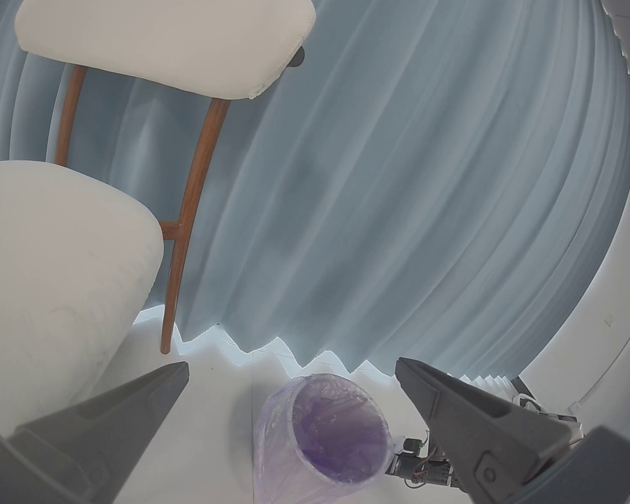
(1) I'm trying to tell which is farther from the camera, the point at (387, 192) or the point at (311, 327). Answer in a sentence.
Solution: Given the point at (387, 192) and the point at (311, 327), the farther one from the lens is the point at (311, 327).
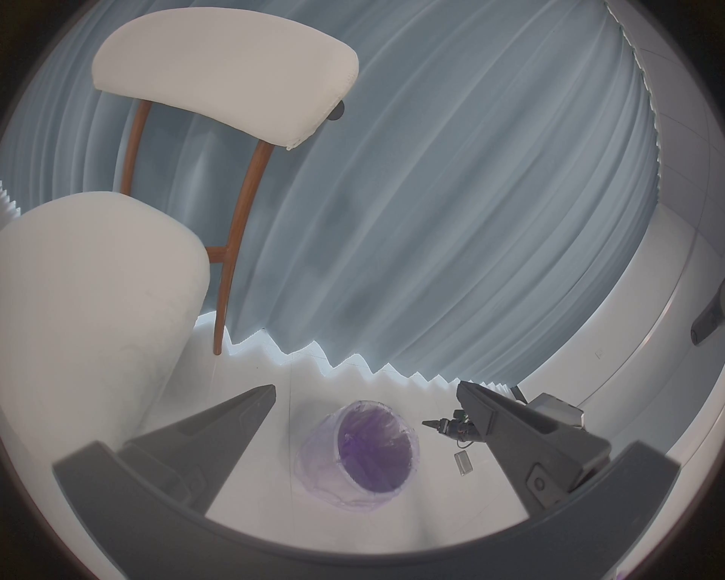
(2) I'm trying to tell which is farther from the camera, the point at (276, 208) or the point at (352, 197). Answer in a sentence.
Solution: Given the point at (276, 208) and the point at (352, 197), the farther one from the lens is the point at (352, 197).
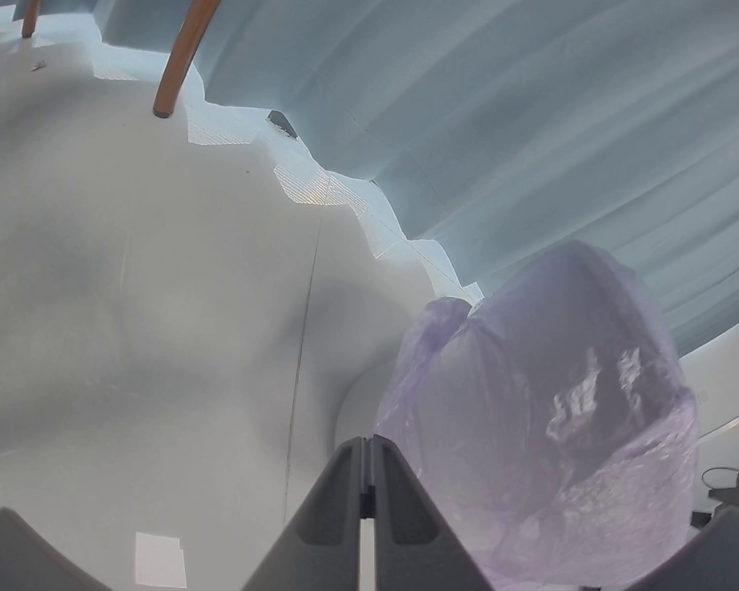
(3) I'm trying to tell which is farther from the camera, the point at (127, 367) or the point at (422, 248). Answer in a sentence.
Solution: Given the point at (127, 367) and the point at (422, 248), the farther one from the lens is the point at (422, 248).
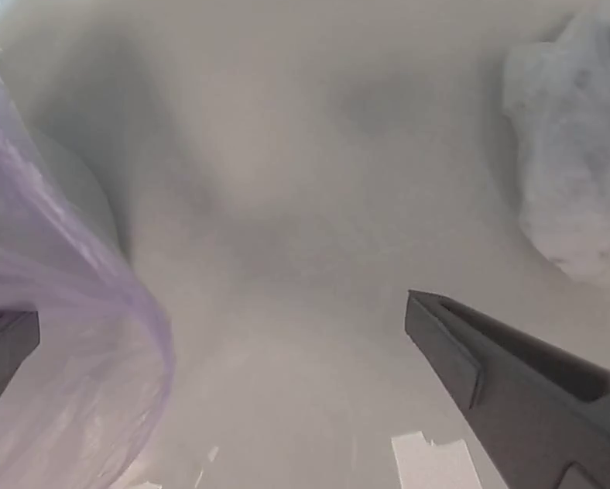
(4) I'm trying to tell which is farther from the camera, the point at (163, 156) or the point at (551, 204). Answer in a sentence.
Solution: Given the point at (163, 156) and the point at (551, 204), the farther one from the lens is the point at (163, 156).
